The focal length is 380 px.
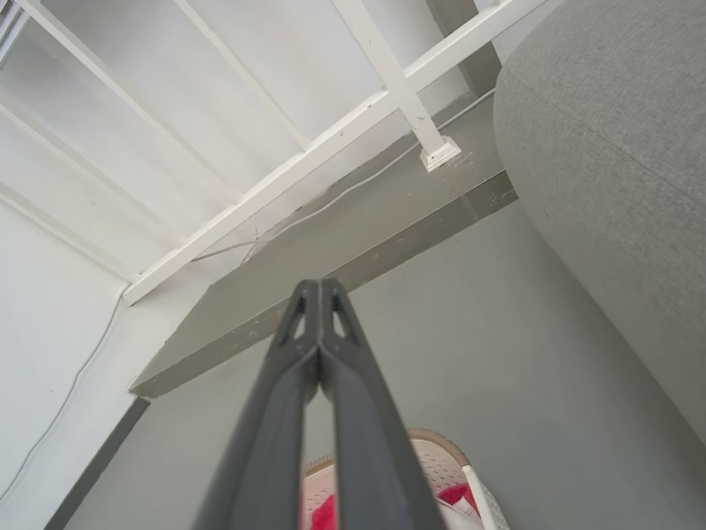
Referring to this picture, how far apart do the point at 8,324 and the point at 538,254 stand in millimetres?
1114

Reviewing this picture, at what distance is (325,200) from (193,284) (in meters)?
0.469

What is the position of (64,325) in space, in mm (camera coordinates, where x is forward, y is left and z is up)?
(861, 725, -155)

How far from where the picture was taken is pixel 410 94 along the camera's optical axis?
0.693 metres

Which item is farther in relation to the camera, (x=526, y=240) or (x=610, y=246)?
(x=526, y=240)

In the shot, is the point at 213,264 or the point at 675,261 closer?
the point at 675,261

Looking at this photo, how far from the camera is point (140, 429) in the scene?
985mm

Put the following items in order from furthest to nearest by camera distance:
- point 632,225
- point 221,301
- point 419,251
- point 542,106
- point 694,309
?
1. point 221,301
2. point 419,251
3. point 542,106
4. point 632,225
5. point 694,309

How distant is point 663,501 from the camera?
0.372 metres

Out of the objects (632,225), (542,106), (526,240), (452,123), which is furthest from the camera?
(452,123)

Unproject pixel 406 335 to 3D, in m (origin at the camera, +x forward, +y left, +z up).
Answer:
(0.662, -0.090, -0.121)

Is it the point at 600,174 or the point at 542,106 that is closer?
the point at 600,174

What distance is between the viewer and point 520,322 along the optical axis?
56.3cm

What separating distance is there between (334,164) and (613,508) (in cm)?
85.1

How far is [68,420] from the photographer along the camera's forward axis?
900mm

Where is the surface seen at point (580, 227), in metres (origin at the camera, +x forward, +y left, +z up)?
(0.310, -0.175, 0.029)

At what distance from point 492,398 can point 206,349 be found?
0.670 metres

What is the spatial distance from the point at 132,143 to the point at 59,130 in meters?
0.165

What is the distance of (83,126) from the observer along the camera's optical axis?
2.764 ft

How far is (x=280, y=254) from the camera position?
95.2 centimetres

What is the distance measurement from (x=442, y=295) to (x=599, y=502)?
0.345m

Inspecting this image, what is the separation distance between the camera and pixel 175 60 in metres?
0.821

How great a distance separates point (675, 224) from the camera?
0.706 ft
